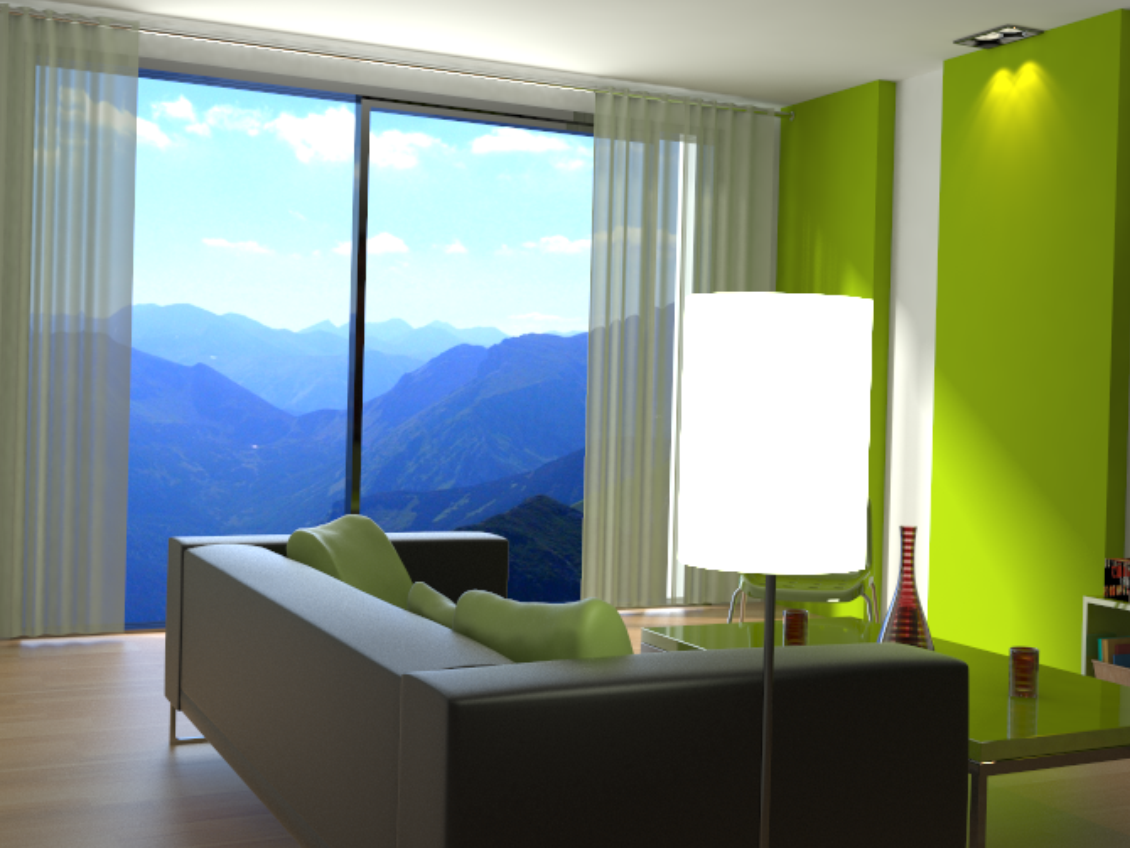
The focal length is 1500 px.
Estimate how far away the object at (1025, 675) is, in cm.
385.5
